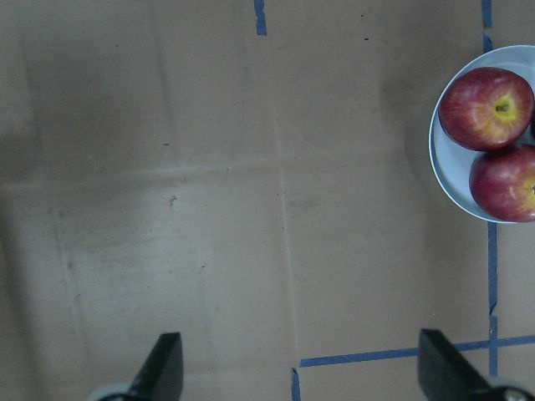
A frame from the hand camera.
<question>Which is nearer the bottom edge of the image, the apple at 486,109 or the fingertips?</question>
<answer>The fingertips are nearer the bottom of the image than the apple at 486,109.</answer>
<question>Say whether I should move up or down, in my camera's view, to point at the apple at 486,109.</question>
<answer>As shown by the wrist cam, the gripper reaches the apple at 486,109 in aim by moving up.</answer>
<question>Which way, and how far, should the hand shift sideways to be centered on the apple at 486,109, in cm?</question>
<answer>Seen from the wrist camera, the apple at 486,109 is offset from the fingertips by 18.1 cm to the right.</answer>
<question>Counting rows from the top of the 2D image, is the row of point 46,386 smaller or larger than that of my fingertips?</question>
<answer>The row number is larger for point 46,386.</answer>
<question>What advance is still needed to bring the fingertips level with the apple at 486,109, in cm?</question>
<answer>Measured along the approach axis, the fingertips are short of the apple at 486,109 by 20.3 cm.</answer>
